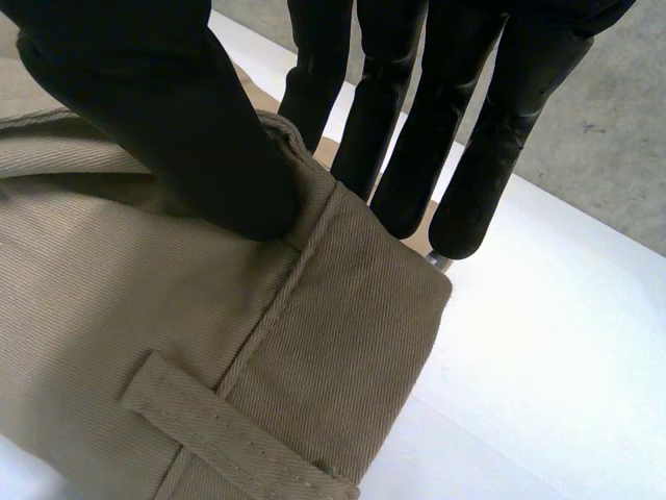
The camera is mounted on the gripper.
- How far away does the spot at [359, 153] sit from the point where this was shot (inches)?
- ~5.6 in
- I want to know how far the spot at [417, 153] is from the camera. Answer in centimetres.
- ~12.5 cm
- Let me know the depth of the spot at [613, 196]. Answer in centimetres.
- ~60.9 cm
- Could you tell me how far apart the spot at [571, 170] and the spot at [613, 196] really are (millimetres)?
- ~71 mm
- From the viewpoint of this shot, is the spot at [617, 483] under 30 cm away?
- yes
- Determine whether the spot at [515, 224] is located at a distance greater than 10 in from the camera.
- yes
